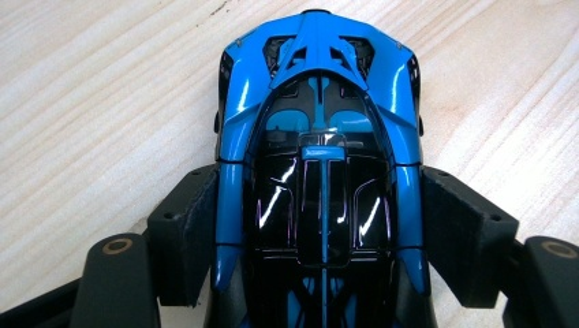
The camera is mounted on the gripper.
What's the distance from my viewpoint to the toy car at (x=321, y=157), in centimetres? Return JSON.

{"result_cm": 7.5}

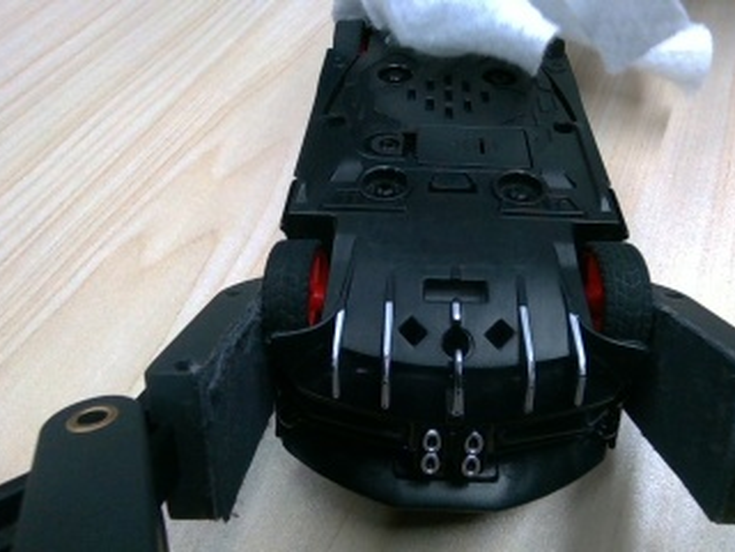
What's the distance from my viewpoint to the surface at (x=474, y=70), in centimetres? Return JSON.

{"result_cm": 11.6}

